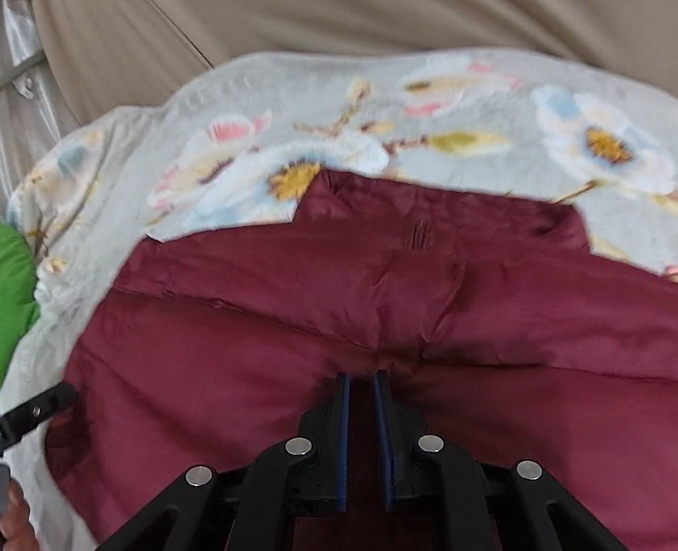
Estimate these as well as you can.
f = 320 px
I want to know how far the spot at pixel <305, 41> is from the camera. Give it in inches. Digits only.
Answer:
16.0
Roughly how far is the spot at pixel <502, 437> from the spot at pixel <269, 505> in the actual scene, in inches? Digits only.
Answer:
3.2
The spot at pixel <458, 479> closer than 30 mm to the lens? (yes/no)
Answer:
no
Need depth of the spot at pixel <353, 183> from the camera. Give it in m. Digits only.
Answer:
0.228
